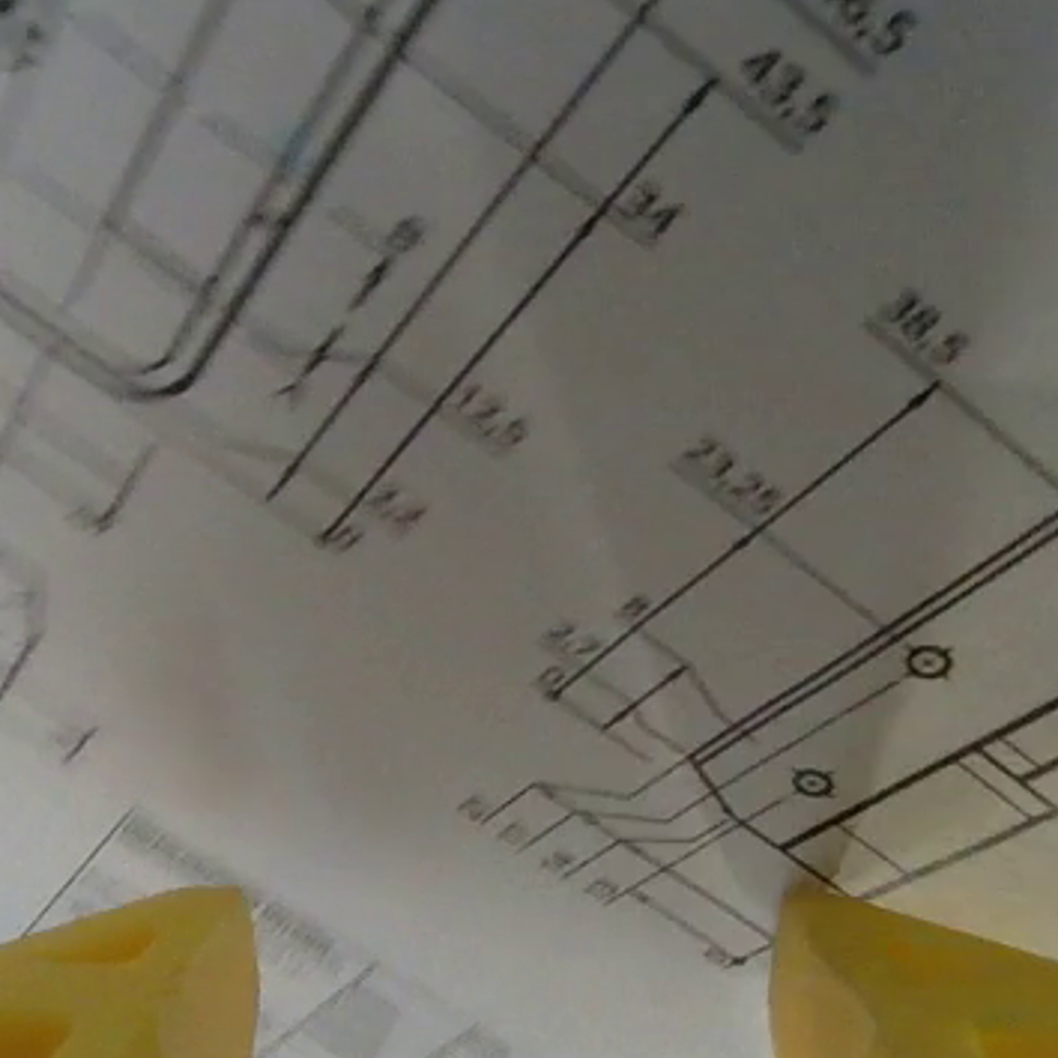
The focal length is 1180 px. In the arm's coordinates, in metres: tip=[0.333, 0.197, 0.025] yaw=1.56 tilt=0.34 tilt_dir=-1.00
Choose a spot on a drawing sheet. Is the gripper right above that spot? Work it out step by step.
Drawing sheet: pixel (533, 255)
Where the gripper would land: (537, 883)
Offset right in the picture ≈ -0.001 m
Offset up in the picture ≈ 0.057 m
Picture right, in the arm's axes = (cos(yaw), sin(yaw)) = (cos(1.56), sin(1.56)) = (0.011, 1.000)
Picture up, in the arm's axes = (-sin(yaw), cos(yaw)) = (-1.000, 0.011)
Move = offset right · picture right + offset up · picture up = -0.001 · (0.011, 1.000) + 0.057 · (-1.000, 0.011) = (-0.057, 0.000) m
Goal = tip + move = (0.333, 0.197) + (-0.057, 0.000) = (0.276, 0.197) m
Length of the move = √((-0.057)² + 0.000²) = 0.057 m
Lined up (within 0.02 m)? 0.057 ≥ 0.02, so no
